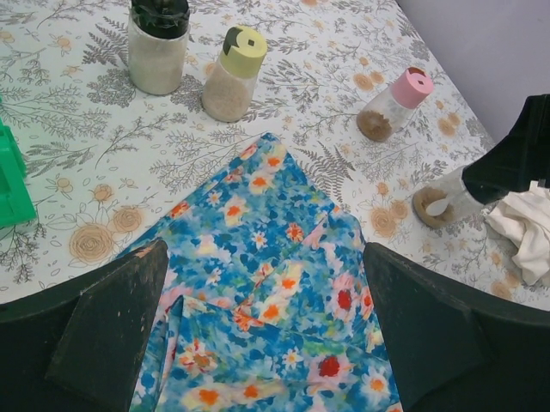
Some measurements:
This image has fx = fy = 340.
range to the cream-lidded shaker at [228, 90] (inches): 16
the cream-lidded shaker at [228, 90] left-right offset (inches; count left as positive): +2
